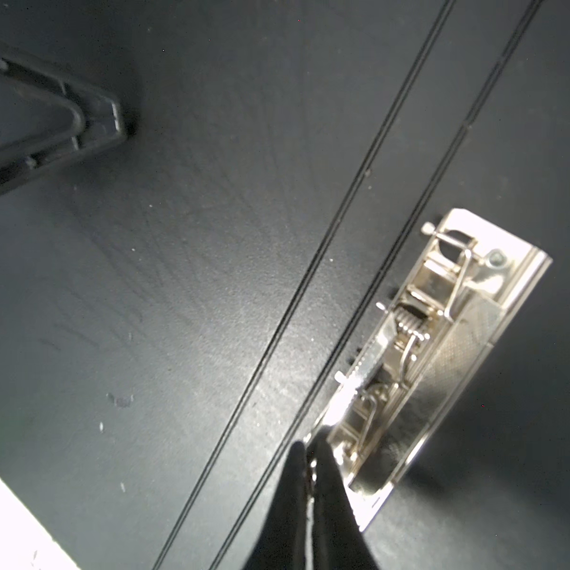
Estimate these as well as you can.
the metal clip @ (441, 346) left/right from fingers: 1.5 inches to the right
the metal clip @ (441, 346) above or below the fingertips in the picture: above
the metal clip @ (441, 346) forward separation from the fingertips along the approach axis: 0.4 inches
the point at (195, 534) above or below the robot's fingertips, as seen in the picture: below
